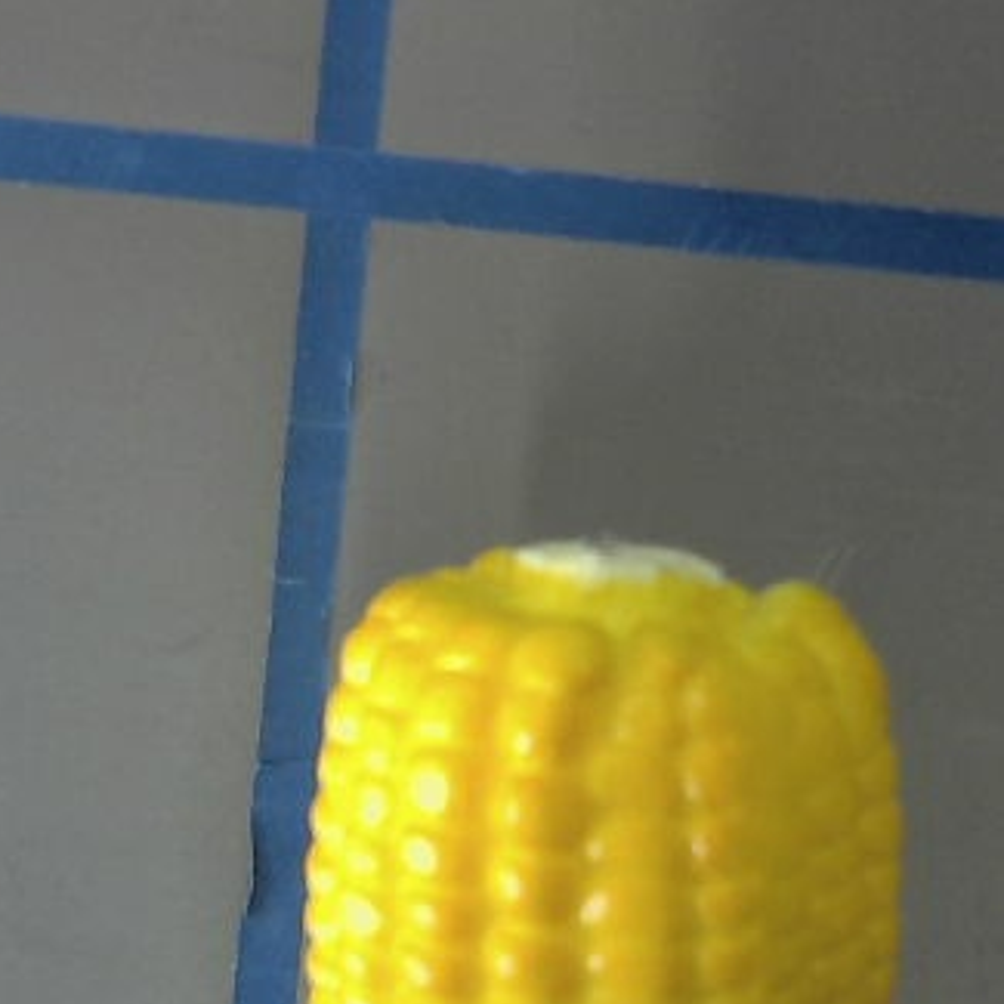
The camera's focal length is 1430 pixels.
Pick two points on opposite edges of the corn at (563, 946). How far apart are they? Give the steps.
Real size ≈ 4.9 cm
Endpoints: (310, 946), (894, 946)
Size in the image = 894 - 310 = 584 px
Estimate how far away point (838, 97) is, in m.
0.21
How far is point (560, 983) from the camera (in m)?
0.11
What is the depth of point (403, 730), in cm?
11.6
